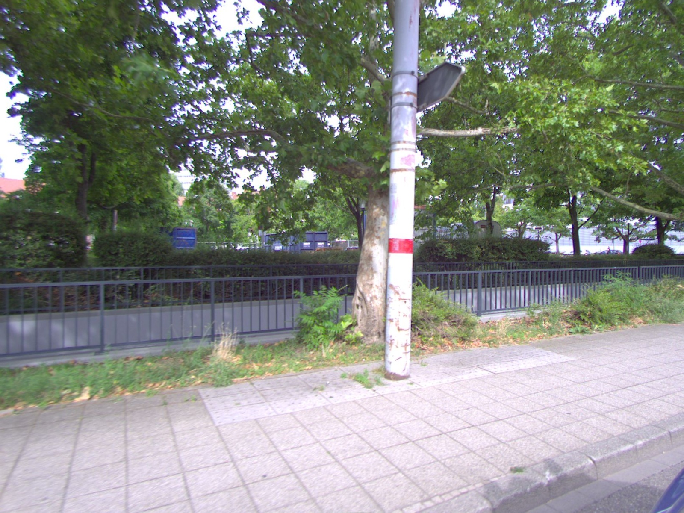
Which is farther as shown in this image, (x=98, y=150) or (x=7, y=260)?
(x=98, y=150)

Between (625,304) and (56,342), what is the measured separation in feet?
37.1

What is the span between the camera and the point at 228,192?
42.0ft

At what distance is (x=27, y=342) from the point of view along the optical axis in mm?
8774

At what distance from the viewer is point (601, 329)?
278 inches

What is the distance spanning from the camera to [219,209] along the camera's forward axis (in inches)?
508

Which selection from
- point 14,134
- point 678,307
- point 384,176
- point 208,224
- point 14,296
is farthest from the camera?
point 208,224

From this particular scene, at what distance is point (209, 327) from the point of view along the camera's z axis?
10.3 metres

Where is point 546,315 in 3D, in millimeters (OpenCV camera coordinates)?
(3875, 1083, 7889)

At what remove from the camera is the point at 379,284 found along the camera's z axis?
13433mm

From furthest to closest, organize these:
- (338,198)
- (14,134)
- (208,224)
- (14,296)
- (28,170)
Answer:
1. (208,224)
2. (14,134)
3. (28,170)
4. (338,198)
5. (14,296)

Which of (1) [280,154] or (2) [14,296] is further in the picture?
(2) [14,296]

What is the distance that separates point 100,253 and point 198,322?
9.41ft

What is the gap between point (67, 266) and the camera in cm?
1063

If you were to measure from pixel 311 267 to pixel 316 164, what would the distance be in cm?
671

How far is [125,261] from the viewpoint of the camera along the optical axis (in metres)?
10.5

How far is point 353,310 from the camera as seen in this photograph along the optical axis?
6.08 meters

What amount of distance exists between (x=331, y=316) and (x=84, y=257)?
8082 mm

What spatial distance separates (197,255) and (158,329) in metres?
2.21

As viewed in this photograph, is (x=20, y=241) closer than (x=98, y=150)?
Yes

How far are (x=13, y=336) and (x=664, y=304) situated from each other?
12985 millimetres

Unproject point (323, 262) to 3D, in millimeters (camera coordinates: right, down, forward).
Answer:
(-541, 176, 12847)

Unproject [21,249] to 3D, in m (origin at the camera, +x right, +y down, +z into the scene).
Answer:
(-7.08, -0.15, 9.74)
